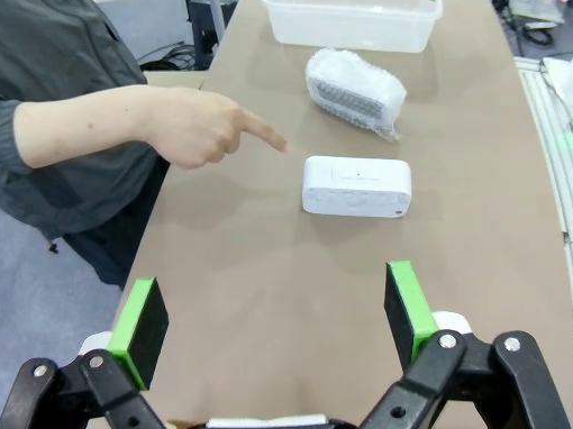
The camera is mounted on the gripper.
the bare white unwrapped clock at (356, 188) size along longest axis:
0.131 metres.
the wrapped clock at (356, 90) maximum length:
0.155 metres.
the bare white unwrapped clock at (356, 188) camera depth:
0.479 metres.
